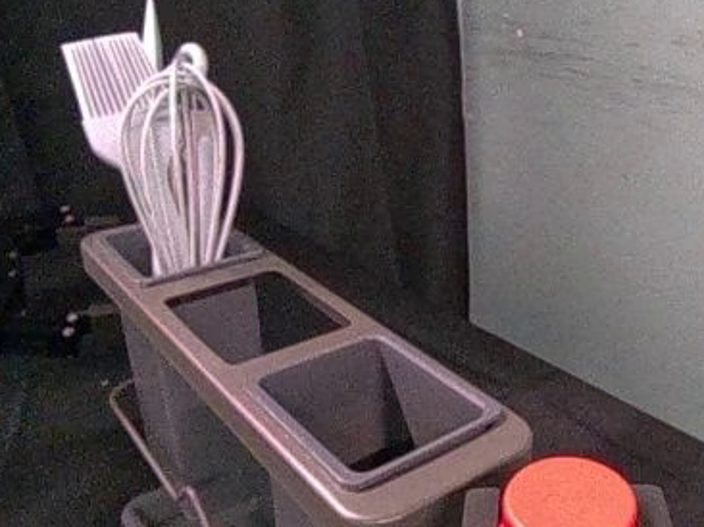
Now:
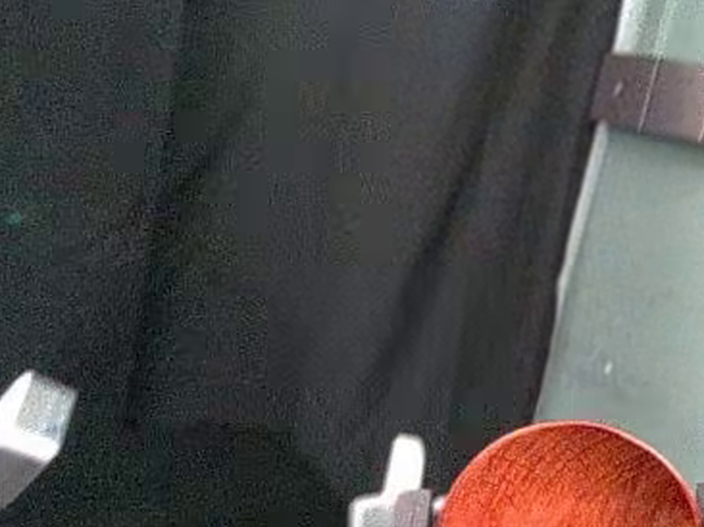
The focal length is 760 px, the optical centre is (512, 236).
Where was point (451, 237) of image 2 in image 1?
out of view
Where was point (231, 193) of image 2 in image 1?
out of view
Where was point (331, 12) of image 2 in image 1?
out of view
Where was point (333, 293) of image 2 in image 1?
[208, 21]
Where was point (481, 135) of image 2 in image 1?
out of view
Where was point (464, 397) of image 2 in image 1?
[386, 105]
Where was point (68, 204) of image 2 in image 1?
out of view
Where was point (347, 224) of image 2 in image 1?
out of view
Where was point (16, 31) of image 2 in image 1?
out of view
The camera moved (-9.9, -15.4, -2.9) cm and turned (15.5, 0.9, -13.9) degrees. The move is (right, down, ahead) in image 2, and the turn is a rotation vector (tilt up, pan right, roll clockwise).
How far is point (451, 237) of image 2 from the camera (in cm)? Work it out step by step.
Match in image 1: out of view, so can't triangulate
Estimated depth ≈ 95.5 cm
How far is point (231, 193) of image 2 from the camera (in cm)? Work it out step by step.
Match in image 1: out of view, so can't triangulate
Estimated depth ≈ 82.2 cm
